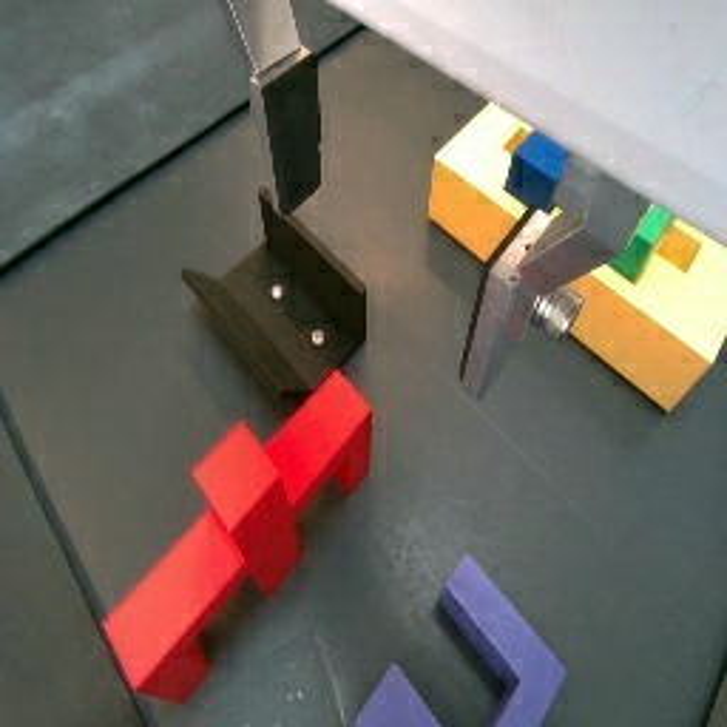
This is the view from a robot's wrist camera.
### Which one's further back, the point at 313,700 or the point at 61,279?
point at 61,279

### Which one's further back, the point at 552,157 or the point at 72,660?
point at 552,157

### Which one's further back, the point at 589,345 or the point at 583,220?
point at 589,345

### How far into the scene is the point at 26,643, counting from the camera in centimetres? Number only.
23.8

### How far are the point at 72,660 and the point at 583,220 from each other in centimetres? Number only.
29.5

